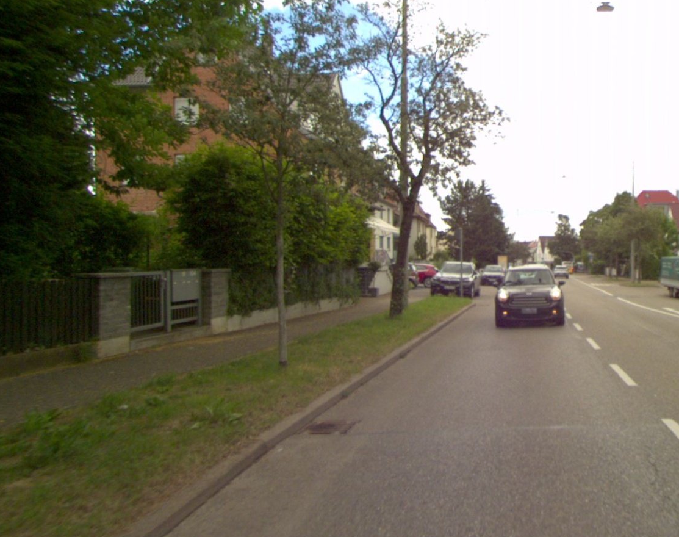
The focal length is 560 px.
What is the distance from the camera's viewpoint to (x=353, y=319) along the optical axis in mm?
15813

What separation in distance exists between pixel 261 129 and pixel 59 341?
14.1 ft

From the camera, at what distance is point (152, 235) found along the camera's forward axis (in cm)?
1294

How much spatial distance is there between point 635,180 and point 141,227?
40.8 m

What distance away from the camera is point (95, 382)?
27.6 feet

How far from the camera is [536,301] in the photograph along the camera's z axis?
13594 mm

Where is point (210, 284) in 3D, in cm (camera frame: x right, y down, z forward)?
(-223, 30, 1200)

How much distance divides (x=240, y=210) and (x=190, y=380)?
459 centimetres

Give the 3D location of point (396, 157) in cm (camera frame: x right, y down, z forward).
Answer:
(153, -274, 1394)

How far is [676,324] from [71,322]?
13167 mm

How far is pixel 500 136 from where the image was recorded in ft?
47.5

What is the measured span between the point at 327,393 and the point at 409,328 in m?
6.06

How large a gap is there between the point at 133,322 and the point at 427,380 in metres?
4.94

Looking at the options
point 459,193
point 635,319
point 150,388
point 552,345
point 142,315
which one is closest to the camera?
point 150,388

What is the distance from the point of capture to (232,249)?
41.2ft

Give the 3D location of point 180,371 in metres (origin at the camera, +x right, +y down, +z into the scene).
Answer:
(-2.06, 1.48, 8.96)

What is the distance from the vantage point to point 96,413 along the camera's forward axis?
20.5 ft

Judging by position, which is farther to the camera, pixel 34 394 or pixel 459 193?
pixel 459 193

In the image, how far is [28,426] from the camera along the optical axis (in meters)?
6.48

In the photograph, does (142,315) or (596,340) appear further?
(142,315)

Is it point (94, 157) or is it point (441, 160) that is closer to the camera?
point (94, 157)

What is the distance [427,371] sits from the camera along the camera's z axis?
8.92 meters

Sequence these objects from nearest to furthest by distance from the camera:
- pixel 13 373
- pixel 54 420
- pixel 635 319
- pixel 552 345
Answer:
pixel 54 420
pixel 13 373
pixel 552 345
pixel 635 319
